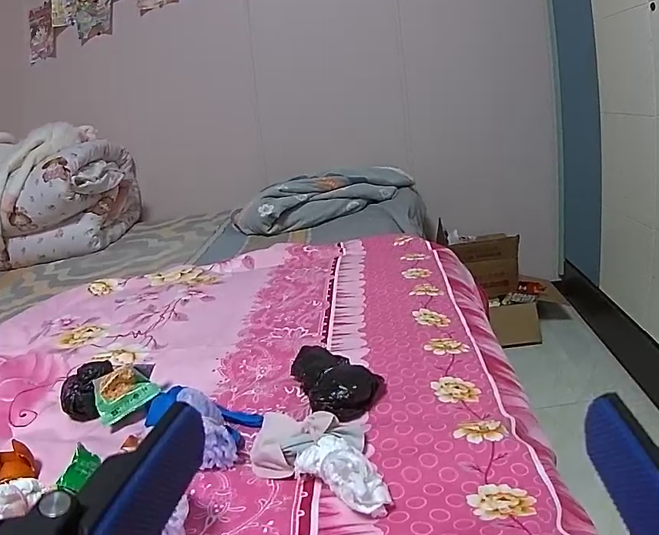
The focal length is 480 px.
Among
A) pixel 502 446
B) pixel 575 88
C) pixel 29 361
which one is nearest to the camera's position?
pixel 502 446

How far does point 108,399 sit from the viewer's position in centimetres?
46.9

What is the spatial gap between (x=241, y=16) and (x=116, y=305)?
1.396 metres

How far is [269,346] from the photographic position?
597mm

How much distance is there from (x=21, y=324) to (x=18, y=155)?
42.88 inches

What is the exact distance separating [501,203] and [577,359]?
71.8 centimetres

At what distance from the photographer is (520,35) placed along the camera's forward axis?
161.3 centimetres

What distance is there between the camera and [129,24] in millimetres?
1768

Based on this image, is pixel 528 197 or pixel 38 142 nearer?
pixel 38 142

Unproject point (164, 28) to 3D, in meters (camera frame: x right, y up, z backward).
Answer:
(-0.740, 1.012, -1.766)

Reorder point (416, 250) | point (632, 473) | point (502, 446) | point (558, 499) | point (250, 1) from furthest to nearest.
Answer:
point (250, 1), point (416, 250), point (502, 446), point (558, 499), point (632, 473)

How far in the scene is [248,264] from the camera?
3.407 ft

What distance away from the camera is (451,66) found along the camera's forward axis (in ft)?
5.572

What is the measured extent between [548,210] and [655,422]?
3.416 feet

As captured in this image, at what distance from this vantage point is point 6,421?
49.0 cm

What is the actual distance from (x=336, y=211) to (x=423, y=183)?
0.554 meters

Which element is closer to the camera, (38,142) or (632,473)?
(632,473)

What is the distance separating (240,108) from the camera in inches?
73.09

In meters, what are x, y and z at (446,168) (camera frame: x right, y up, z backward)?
(0.462, 0.401, -1.831)

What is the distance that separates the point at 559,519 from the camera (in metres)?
0.278

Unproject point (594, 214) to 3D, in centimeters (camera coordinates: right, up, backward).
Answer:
(93.3, 19.3, -148.2)

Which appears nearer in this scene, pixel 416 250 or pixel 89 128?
pixel 416 250

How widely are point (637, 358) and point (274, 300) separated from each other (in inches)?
45.09
